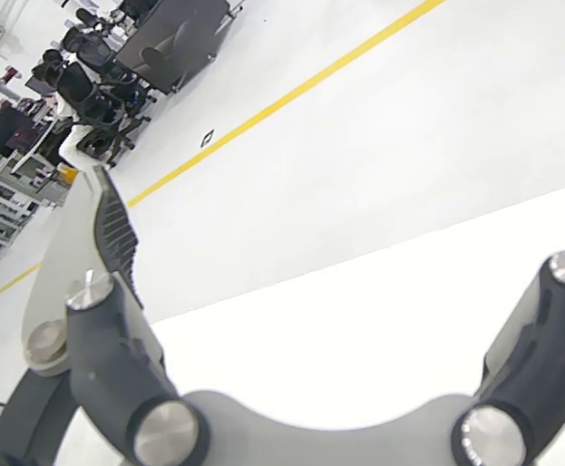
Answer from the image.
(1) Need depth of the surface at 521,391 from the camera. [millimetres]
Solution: 63 millimetres
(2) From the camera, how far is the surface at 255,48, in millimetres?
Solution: 2737 millimetres
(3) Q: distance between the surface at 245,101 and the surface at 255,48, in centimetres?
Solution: 55.0 centimetres
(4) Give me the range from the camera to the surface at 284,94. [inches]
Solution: 83.5 inches
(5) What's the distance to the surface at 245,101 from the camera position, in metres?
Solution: 2.442 metres
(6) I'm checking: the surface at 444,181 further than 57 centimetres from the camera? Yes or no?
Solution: Yes
